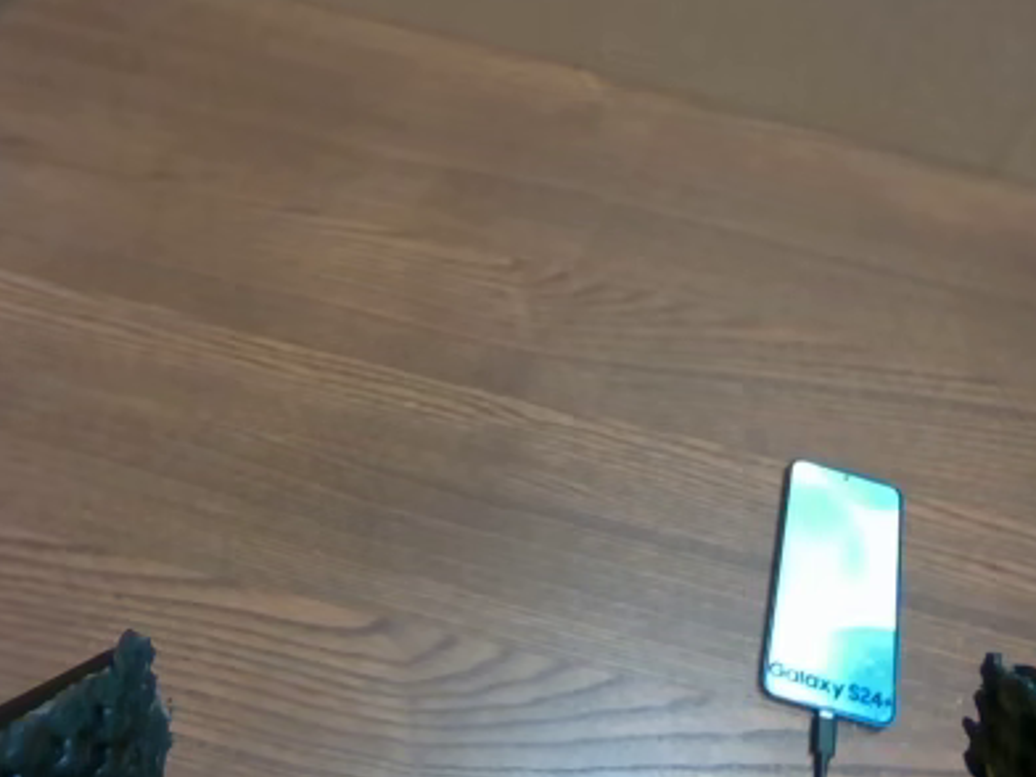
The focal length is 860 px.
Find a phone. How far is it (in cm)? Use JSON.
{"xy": [833, 632], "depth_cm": 49.4}
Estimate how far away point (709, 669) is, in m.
0.48
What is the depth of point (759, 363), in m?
0.61
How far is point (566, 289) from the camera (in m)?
0.62
